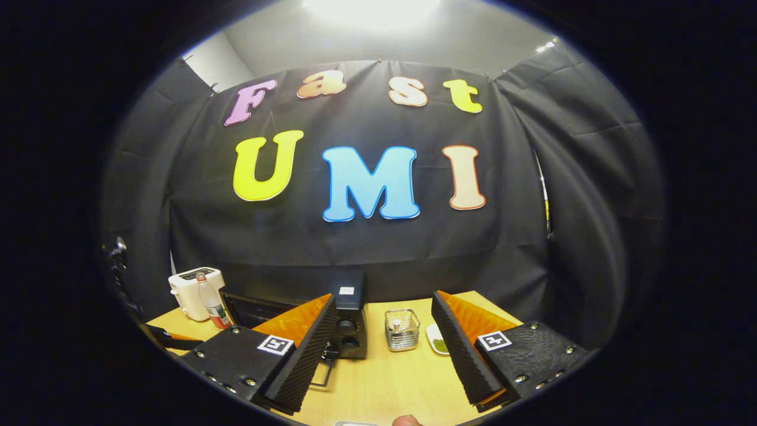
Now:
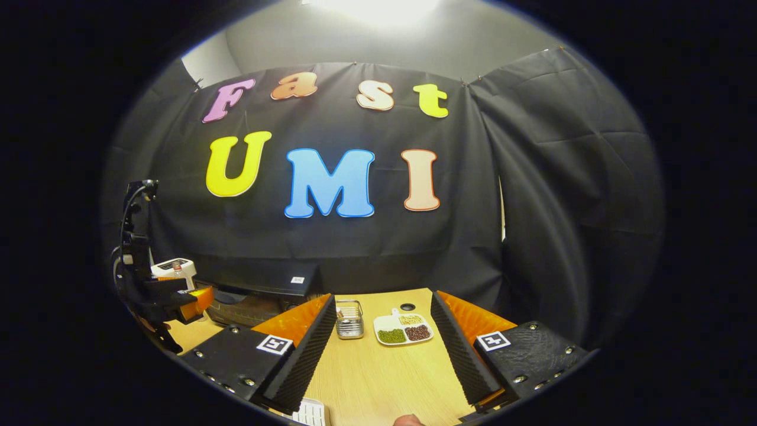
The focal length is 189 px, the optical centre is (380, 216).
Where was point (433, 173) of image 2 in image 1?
[477, 169]
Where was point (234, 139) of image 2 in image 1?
[262, 140]
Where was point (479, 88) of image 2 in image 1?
[507, 82]
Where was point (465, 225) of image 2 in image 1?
[511, 223]
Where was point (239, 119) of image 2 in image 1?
[264, 119]
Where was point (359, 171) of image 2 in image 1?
[401, 170]
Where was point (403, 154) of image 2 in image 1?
[444, 150]
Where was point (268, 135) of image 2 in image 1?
[300, 134]
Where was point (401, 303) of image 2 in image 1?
hidden
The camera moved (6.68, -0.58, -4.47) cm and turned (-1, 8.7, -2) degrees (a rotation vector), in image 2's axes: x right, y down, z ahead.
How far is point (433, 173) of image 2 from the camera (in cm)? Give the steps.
In image 1: (477, 169)
Lens distortion: too large to triangulate
Estimated depth ~ 78.0 cm
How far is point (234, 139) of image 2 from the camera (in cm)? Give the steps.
In image 1: (262, 140)
Lens distortion: too large to triangulate
Estimated depth ~ 59.8 cm
